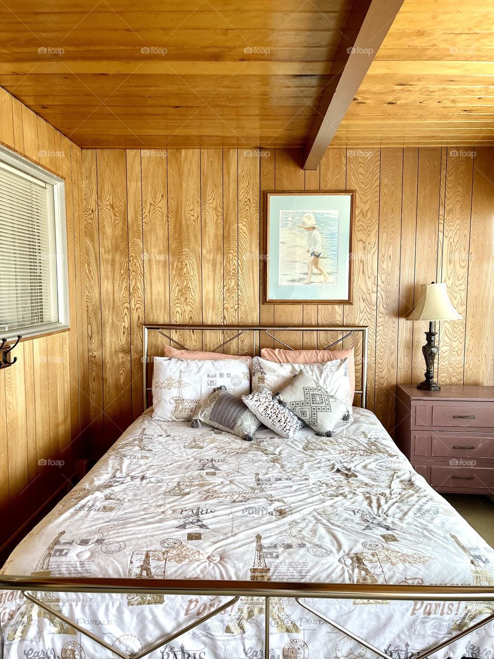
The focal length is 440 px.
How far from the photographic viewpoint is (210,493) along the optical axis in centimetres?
190

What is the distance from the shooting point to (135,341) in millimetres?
3463

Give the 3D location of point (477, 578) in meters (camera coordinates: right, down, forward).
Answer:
(0.71, 0.77, 1.37)

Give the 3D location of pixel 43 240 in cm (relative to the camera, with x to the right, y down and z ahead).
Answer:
(-133, -58, 291)

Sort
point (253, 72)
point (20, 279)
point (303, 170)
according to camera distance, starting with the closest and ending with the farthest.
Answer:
1. point (253, 72)
2. point (20, 279)
3. point (303, 170)

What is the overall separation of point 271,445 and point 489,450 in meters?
1.56

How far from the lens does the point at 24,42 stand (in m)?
1.91

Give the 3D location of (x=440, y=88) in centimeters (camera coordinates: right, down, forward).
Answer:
(103, -128, 236)

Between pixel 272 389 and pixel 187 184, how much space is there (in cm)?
166

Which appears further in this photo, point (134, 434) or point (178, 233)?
point (178, 233)

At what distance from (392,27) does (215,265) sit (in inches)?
76.2

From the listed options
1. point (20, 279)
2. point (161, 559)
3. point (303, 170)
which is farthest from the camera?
point (303, 170)

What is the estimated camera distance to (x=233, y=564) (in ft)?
4.67

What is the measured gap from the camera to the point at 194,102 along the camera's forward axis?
8.29 feet

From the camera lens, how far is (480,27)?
1.82 m

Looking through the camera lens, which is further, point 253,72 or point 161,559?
point 253,72

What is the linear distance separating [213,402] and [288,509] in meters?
1.18

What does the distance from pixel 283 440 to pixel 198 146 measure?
2.19 metres

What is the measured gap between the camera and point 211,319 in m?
3.43

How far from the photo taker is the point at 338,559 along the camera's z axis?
1.43 m

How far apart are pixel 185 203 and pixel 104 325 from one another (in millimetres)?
1130

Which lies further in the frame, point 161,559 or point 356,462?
point 356,462

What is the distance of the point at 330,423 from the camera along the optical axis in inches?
105
